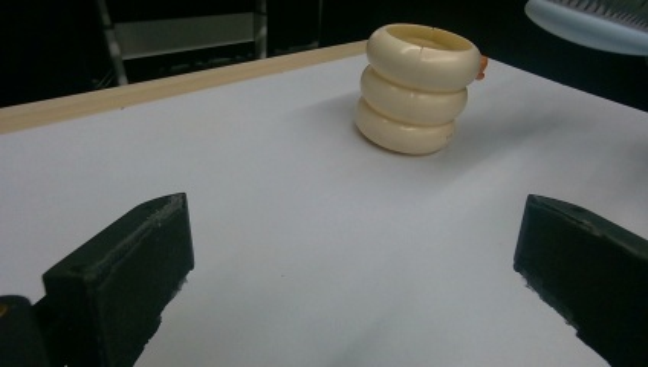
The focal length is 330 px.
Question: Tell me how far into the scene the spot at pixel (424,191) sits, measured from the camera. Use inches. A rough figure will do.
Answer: 11

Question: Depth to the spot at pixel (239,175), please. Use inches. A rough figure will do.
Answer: 11

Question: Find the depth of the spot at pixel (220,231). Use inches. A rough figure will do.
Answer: 9

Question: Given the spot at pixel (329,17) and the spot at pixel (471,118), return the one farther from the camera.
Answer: spot at pixel (329,17)

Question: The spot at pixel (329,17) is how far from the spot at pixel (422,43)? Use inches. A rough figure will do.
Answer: 56

